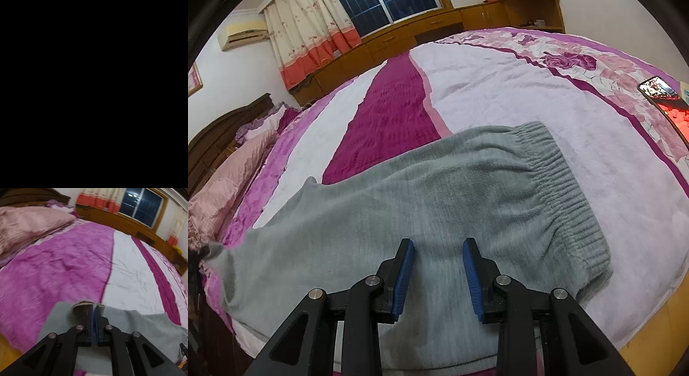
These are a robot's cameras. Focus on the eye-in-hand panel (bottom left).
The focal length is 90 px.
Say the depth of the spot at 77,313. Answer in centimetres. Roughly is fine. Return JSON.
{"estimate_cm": 18}

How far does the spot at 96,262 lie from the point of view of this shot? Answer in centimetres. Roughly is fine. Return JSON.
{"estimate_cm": 39}

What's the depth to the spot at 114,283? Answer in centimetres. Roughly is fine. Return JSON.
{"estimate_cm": 32}

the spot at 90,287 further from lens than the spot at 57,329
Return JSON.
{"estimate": true}

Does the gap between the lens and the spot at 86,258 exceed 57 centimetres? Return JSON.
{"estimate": false}

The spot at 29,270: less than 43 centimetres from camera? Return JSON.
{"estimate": true}

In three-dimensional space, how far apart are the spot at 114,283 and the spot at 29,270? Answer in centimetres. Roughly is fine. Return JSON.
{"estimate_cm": 32}

